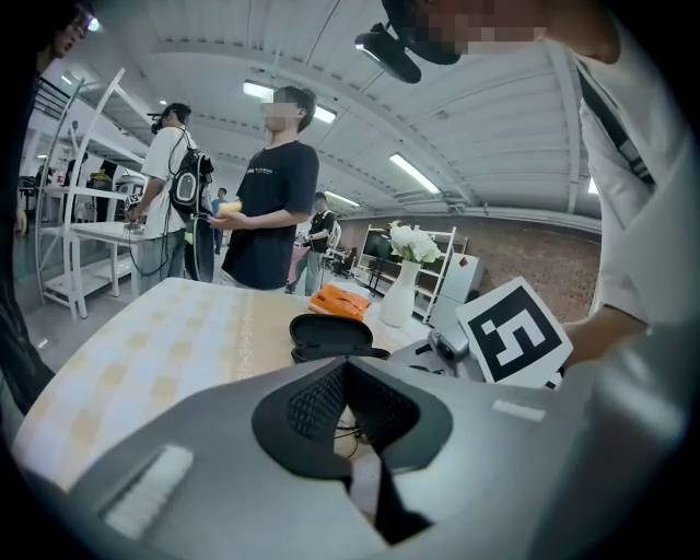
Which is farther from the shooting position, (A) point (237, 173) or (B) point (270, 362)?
(A) point (237, 173)

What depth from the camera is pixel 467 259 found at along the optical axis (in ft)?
8.703

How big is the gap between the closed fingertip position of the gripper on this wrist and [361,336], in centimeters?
22.7

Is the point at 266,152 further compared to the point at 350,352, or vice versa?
the point at 266,152

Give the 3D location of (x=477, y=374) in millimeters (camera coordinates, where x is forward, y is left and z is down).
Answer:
(99, -106, 79)

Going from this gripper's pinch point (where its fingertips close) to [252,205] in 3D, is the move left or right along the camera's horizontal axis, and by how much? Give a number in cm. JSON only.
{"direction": "left", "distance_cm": 42.3}

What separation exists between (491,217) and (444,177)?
129.9cm

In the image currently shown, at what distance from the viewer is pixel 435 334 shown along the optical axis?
14.6 centimetres

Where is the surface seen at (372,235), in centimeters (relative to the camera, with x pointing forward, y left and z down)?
(487.3, -80.7, -124.5)

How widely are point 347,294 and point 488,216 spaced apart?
396.0 centimetres

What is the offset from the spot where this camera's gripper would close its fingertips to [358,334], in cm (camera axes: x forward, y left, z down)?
(21.7, -1.7, 6.6)

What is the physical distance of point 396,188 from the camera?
4148 millimetres

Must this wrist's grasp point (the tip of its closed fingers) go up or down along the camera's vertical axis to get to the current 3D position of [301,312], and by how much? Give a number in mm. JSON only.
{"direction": "down", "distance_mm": 41}

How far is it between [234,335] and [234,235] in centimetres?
60.9

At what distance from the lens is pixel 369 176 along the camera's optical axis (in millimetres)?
3903

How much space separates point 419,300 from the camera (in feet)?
12.626

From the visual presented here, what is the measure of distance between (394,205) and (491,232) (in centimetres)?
290.0

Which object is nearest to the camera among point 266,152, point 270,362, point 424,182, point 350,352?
point 270,362

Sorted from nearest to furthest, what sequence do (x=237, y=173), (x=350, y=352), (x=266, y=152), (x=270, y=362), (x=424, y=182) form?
(x=270, y=362)
(x=350, y=352)
(x=266, y=152)
(x=424, y=182)
(x=237, y=173)

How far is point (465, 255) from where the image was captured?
8.843 feet

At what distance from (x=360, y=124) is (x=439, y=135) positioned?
122.2 cm

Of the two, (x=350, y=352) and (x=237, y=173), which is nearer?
(x=350, y=352)

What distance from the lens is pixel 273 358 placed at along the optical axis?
23.5 cm

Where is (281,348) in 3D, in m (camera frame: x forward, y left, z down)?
(0.264, 0.113, 0.127)

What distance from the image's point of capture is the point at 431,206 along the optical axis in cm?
376.5

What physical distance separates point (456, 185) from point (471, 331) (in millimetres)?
3606

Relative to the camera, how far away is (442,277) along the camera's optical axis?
10.222ft
